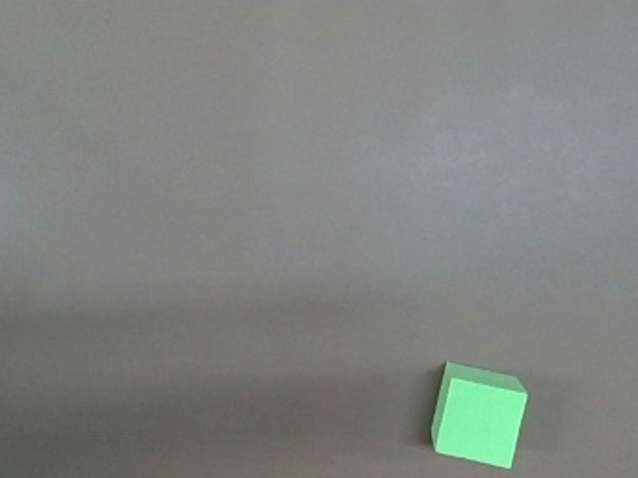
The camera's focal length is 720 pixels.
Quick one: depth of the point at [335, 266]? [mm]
600 mm
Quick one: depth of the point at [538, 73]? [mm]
578 mm
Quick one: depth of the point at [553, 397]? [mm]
584 mm
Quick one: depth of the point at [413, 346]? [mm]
595 mm
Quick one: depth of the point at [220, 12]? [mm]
604 mm
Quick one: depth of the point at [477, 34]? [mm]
583 mm
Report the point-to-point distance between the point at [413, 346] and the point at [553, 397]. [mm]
126 mm
